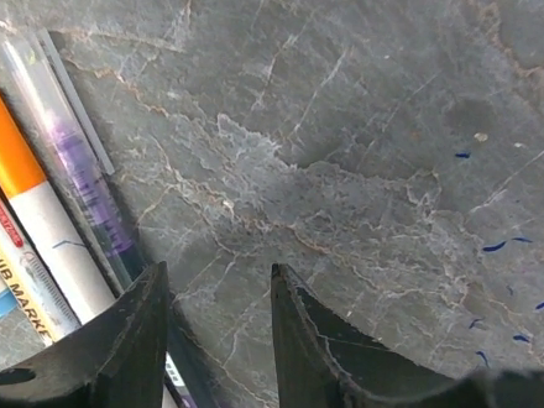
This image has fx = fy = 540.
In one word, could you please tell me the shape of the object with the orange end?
Cylindrical
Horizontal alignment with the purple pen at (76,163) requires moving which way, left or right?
Left
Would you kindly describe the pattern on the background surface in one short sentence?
It has a marbled pattern with pale and brownish veins running across it.
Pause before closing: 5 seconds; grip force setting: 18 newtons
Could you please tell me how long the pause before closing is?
5 seconds
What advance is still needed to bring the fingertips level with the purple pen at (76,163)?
Approx. 2.1 centimeters
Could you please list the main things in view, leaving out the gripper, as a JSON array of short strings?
["pen with a clear cap and purple part", "white marker with an orange end", "white and yellow marker with printed text", "grey stone-like surface", "small blue marks"]
